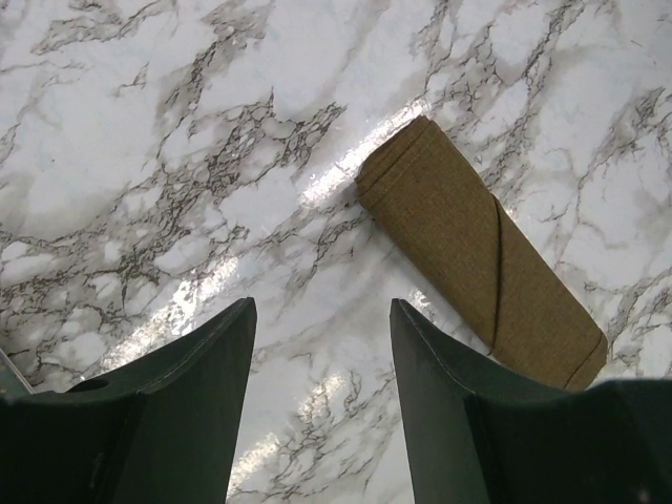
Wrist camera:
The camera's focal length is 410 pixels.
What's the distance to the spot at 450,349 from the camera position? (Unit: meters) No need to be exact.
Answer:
0.10
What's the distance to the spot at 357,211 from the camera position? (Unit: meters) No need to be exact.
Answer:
0.32
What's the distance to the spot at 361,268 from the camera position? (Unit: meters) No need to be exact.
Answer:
0.32
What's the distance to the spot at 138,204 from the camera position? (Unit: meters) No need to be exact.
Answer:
0.29
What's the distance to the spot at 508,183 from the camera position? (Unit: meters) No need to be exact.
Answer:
0.35
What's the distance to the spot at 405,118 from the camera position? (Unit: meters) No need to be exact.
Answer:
0.33
